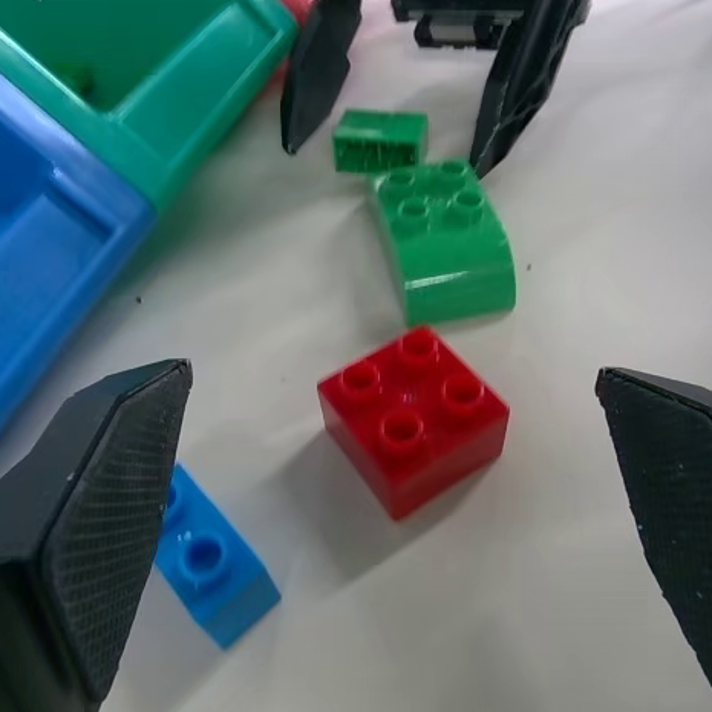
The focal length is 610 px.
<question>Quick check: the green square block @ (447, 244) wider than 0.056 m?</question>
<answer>nope</answer>
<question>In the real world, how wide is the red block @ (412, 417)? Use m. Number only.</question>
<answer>0.033</answer>
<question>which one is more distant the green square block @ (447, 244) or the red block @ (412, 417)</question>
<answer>green square block</answer>
